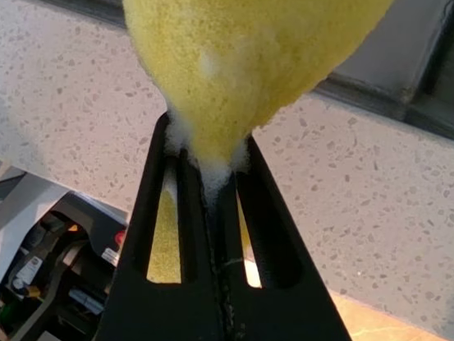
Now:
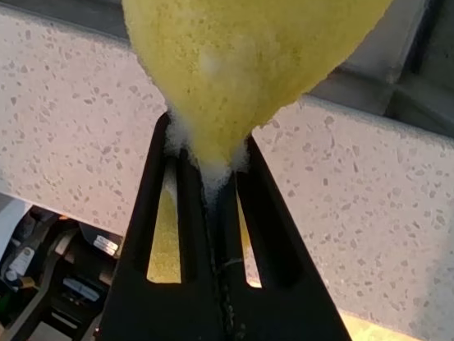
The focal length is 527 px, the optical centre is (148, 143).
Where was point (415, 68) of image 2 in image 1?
[428, 89]
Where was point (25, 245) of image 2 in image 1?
[34, 254]
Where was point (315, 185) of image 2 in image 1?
[337, 181]
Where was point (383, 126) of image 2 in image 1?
[402, 129]
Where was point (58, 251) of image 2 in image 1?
[66, 261]
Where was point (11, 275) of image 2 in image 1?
[17, 283]
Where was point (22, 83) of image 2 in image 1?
[69, 75]
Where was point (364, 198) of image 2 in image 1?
[383, 195]
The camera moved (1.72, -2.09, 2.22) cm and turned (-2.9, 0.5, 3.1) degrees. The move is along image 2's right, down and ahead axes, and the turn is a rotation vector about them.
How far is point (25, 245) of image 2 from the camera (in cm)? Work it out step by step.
Match in image 1: (34, 254)
Lens distortion: small
With the camera's turn undone = (34, 254) rotated by (2.9, -0.5, -3.1) degrees = (36, 233)
Parallax in y = 233 - 245 = -12 px
Pixels from centre = 233 - 143 = 90 px
Depth = (focal length × move down - pixels from centre × move ahead) / parallax = (527 × (-2.09) - 90 × 2.22) / (-12) = (-1101.43 - 199.8) / (-12) = -1301.23 / (-12) = 108.4 cm
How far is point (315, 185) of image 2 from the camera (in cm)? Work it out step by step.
Match in image 1: (337, 181)
Lens distortion: small
With the camera's turn undone = (337, 181) rotated by (2.9, -0.5, -3.1) degrees = (333, 144)
Parallax in y = 144 - 185 = -41 px
Pixels from centre = 144 - 143 = 1 px
Depth = (focal length × move down - pixels from centre × move ahead) / parallax = (527 × (-2.09) - 1 × 2.22) / (-41) = (-1101.43 - 2.22) / (-41) = -1103.65 / (-41) = 26.9 cm
